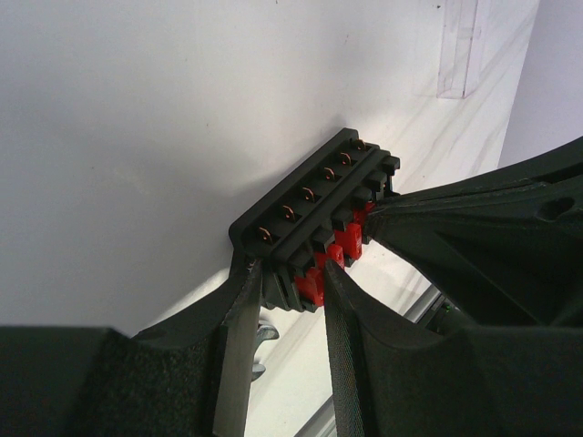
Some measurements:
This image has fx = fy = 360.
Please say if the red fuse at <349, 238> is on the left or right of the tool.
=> Confirmed: right.
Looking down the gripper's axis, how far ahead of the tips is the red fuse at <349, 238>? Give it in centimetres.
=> Around 1.6 centimetres forward.
